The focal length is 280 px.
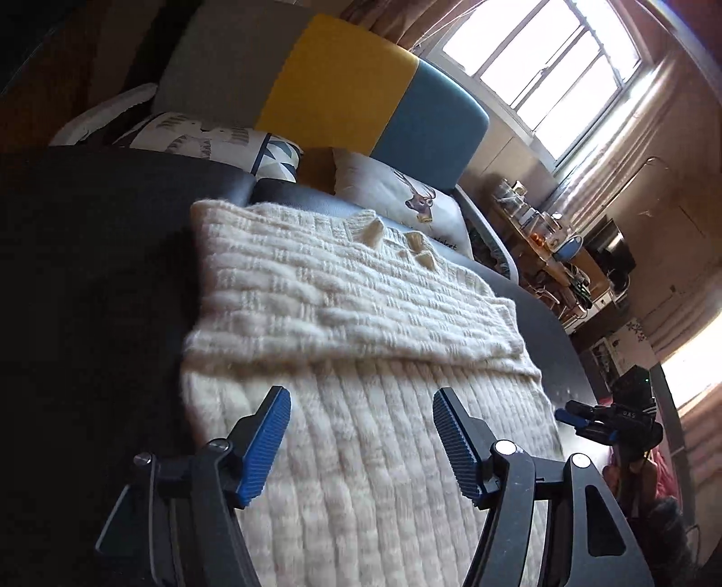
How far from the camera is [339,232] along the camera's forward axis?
30.0 centimetres

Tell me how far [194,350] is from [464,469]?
0.147 metres

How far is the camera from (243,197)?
29.8 cm

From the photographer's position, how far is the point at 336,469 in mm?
148

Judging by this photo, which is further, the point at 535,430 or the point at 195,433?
the point at 535,430

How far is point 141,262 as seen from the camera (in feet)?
0.591

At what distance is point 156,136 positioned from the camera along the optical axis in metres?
0.389

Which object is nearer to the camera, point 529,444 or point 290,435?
point 290,435

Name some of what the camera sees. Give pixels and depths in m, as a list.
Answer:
- cluttered side table (551, 244): 1.295 m
- cream knitted sweater (343, 316): 0.199 m

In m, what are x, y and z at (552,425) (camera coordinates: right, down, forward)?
(0.283, 0.163, 0.313)

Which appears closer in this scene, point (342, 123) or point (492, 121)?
point (342, 123)

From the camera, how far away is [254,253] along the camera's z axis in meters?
0.190

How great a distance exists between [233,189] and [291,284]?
8.01 inches

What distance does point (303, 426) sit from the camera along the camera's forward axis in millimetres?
154

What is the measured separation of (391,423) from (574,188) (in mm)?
1796

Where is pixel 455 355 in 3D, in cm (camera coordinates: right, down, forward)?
(9.1, 3.9, 25.3)

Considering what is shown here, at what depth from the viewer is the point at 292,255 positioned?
208 millimetres

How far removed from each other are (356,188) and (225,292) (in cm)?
61.9
